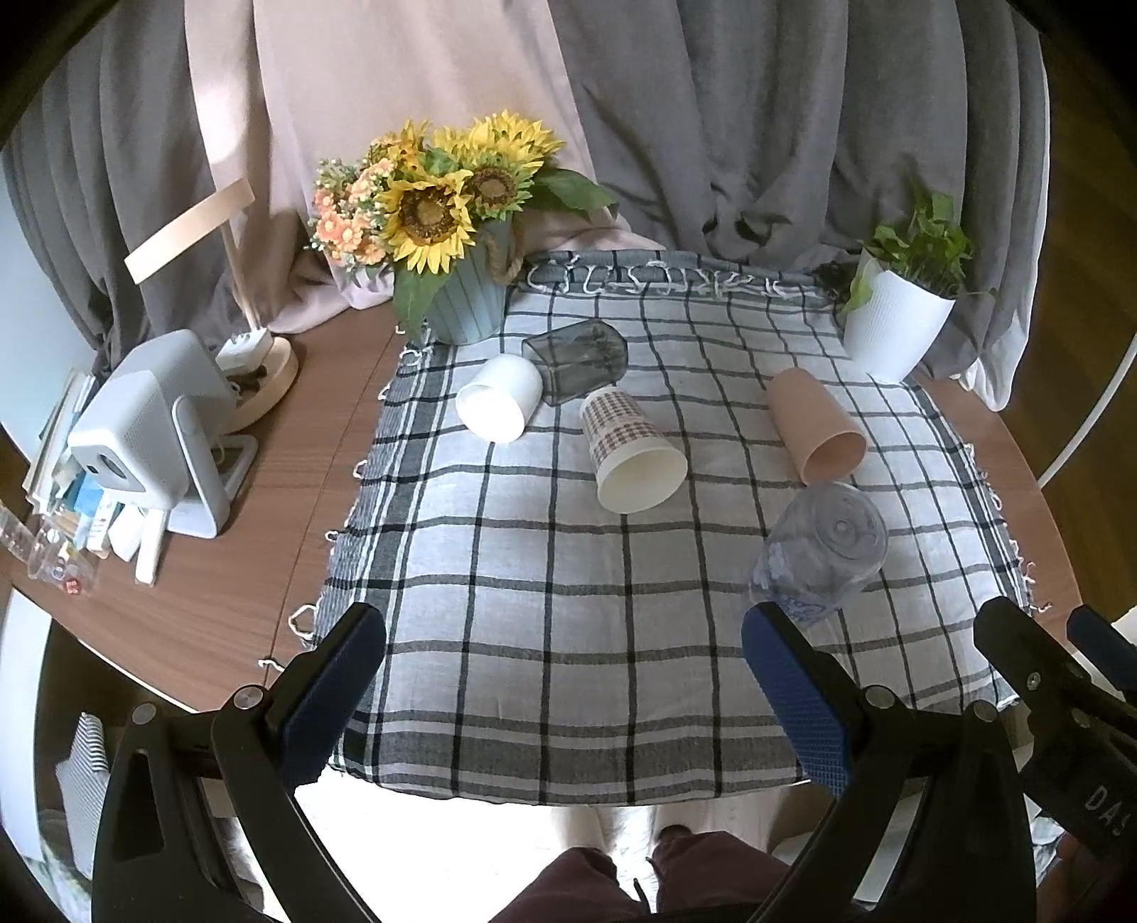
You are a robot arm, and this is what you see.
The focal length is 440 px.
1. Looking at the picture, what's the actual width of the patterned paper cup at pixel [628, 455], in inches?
2.4 in
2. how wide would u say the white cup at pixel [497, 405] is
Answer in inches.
3.4 in
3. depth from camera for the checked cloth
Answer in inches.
12.3 in
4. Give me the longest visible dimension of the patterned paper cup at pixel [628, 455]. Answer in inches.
4.0 in
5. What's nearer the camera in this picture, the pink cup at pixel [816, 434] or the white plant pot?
the pink cup
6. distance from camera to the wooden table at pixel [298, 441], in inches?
17.2 in
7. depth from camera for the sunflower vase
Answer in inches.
12.9 in
